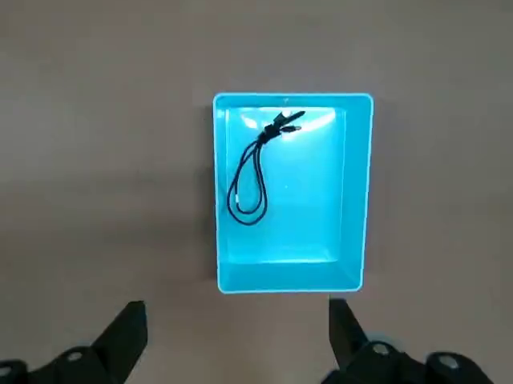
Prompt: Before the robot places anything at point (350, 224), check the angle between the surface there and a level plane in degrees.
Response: 83

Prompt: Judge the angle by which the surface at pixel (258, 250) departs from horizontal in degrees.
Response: 2

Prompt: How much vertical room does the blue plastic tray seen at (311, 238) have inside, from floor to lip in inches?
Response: 3.6

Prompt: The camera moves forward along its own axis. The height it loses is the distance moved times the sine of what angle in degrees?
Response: 80

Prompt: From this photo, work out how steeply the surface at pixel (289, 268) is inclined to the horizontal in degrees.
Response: 84

